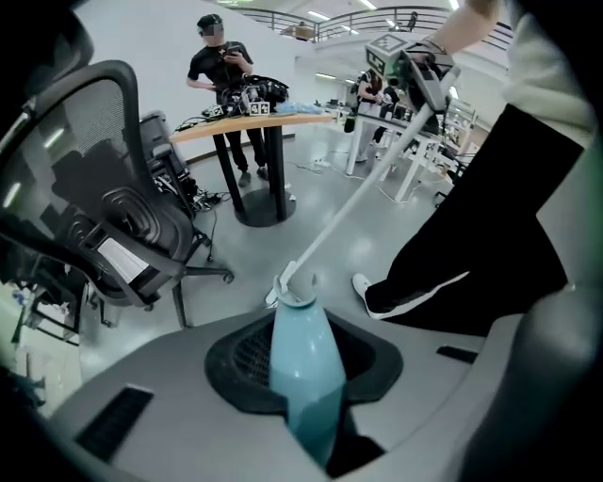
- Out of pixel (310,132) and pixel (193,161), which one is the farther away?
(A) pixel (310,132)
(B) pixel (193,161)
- A
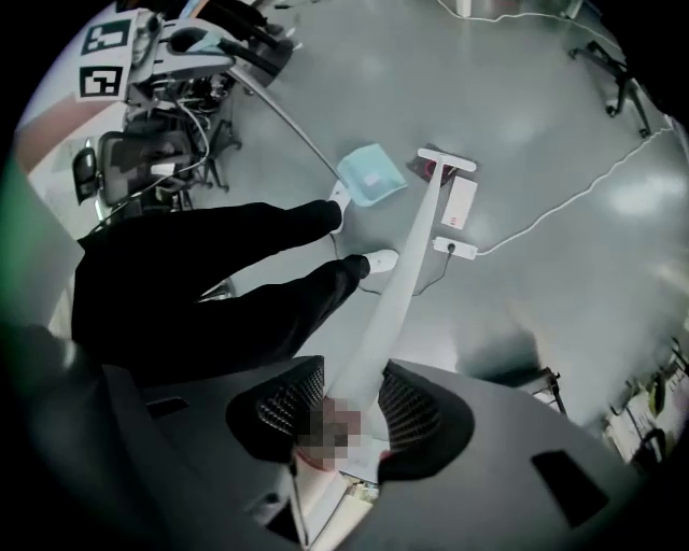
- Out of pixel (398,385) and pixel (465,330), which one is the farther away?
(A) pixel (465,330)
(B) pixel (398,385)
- A
